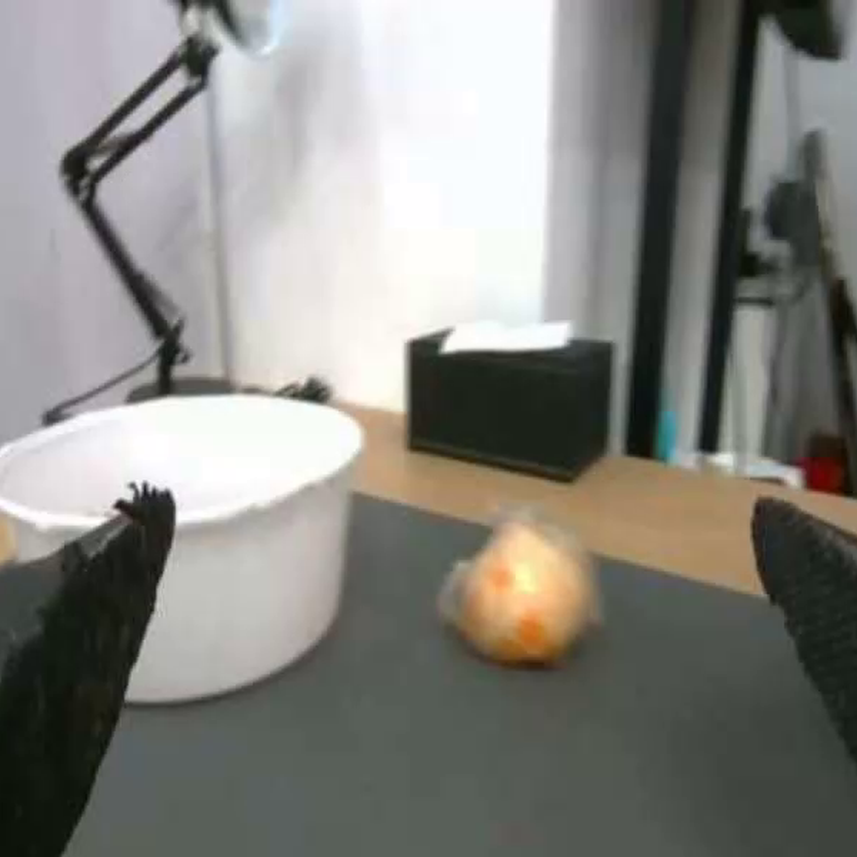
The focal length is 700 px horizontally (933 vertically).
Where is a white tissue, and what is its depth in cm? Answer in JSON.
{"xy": [480, 333], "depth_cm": 74.6}
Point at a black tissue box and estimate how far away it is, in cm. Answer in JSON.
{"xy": [519, 412], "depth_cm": 70.4}
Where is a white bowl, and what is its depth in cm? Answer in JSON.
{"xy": [252, 469], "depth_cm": 54.6}
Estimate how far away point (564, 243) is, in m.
0.84
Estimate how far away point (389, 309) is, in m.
0.92
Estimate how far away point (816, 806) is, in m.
0.34
